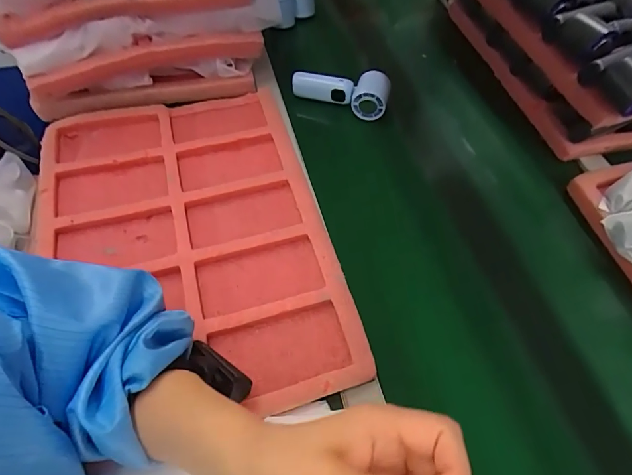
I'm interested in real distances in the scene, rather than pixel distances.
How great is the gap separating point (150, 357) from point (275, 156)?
33.4 centimetres

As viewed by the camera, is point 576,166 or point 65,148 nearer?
point 65,148

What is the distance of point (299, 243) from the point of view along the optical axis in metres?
0.48

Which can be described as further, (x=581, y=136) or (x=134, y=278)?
(x=581, y=136)

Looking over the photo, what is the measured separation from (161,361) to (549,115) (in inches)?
26.14

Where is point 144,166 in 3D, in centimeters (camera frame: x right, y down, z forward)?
(-23.2, -9.6, 53.6)

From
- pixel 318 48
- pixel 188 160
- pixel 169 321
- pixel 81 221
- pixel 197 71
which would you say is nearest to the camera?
pixel 169 321

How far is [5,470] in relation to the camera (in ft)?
0.72

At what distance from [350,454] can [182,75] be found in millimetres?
588

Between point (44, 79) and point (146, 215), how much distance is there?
0.24 metres

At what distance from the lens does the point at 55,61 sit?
1.728 feet

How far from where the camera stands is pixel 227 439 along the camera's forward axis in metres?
0.24

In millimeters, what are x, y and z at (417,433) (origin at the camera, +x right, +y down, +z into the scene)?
(53, 101, 205)

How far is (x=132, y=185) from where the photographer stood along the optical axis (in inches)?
20.65

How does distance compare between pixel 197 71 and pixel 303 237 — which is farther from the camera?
pixel 197 71

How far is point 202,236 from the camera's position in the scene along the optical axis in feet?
1.57

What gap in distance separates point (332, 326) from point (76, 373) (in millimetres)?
241

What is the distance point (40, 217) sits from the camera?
0.47m

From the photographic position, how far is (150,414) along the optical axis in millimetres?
281

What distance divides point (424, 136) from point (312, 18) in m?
0.45

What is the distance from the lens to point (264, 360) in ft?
1.37

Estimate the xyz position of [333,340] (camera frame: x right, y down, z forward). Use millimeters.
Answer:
(19, 111, 425)

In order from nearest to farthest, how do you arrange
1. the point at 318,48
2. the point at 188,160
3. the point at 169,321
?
1. the point at 169,321
2. the point at 188,160
3. the point at 318,48
